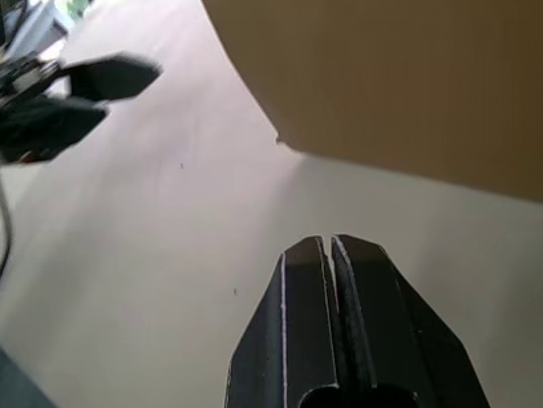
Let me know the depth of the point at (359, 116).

Approximately 0.178 m

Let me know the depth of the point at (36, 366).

Approximately 0.298 m

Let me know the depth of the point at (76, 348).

Approximately 0.282 m

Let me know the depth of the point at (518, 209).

Approximately 0.169 m

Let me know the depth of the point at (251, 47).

Approximately 0.186 m

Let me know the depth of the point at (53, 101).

Approximately 0.333 m

